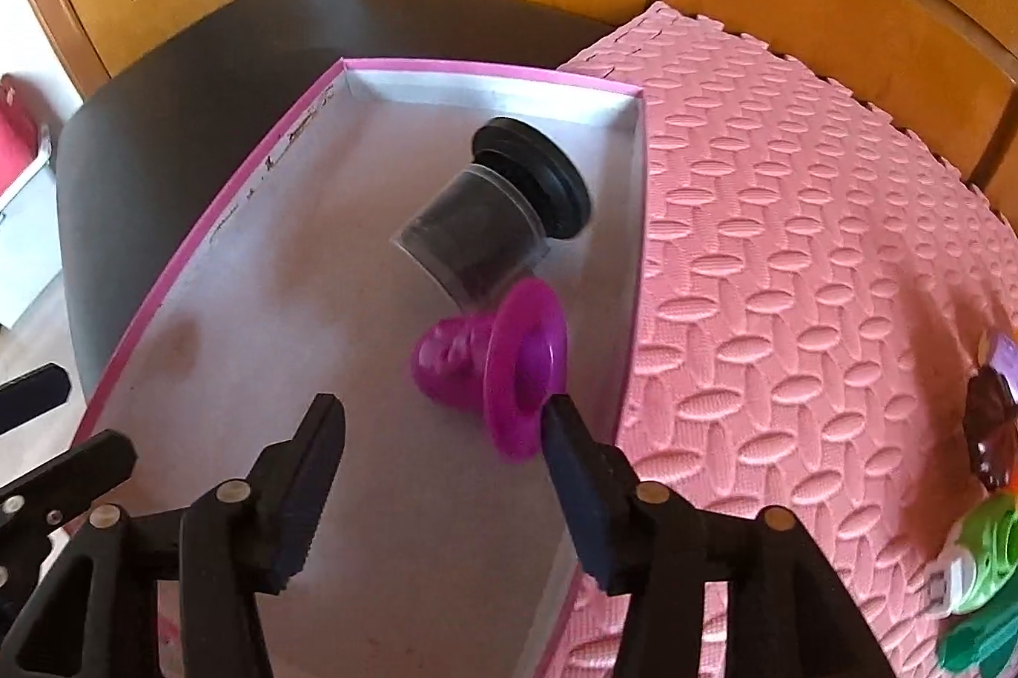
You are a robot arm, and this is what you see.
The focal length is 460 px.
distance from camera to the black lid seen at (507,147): 6.2 in
